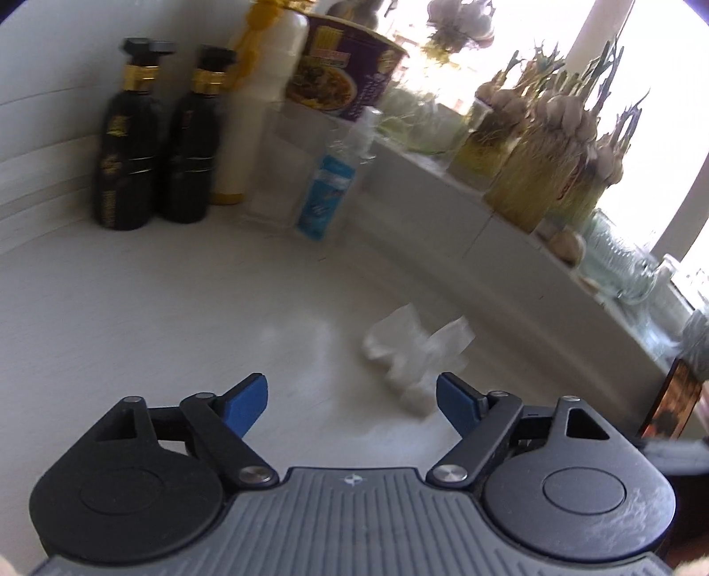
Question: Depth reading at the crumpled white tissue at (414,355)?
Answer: 20.2 cm or so.

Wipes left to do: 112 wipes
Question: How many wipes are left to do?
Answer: There are 112 wipes left to do.

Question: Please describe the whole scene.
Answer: A gripper with two dark fingers and blue tips reaches over a white surface where a crumpled white tissue lies. Behind it stand black bottles, a purple tub and a small clear bottle with a blue label. On a bright ledge to the right, garlic bulbs are sprouting in glass jars.

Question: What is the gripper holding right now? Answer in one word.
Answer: Nothing

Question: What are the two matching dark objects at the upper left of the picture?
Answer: Black bottles with gold bands

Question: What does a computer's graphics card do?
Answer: It produces the images that are shown on the screen.

